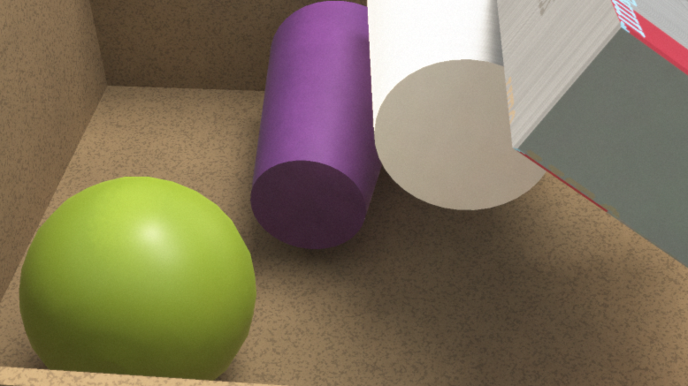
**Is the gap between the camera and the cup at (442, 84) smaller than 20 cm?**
No

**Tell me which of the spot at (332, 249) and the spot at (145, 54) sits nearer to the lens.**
spot at (332, 249)

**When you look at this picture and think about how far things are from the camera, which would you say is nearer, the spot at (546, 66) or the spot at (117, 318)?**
spot at (546, 66)

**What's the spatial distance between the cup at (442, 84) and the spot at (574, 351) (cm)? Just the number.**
12.1

